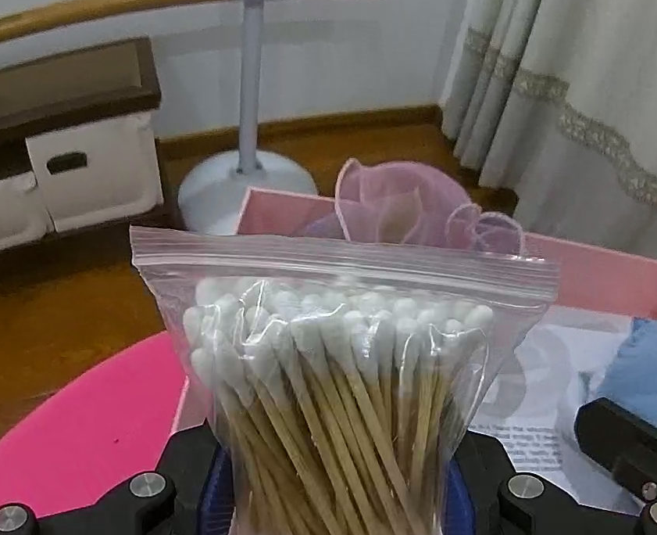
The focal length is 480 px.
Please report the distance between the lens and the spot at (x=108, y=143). 98.3 cm
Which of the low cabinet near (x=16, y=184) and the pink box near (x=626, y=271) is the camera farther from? the low cabinet
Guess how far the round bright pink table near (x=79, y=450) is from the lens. 20.0 cm
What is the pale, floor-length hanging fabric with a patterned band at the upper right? A curtain
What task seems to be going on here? Handling a bag of cotton swabs
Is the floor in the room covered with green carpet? No, the floor is brown and looks like wood.
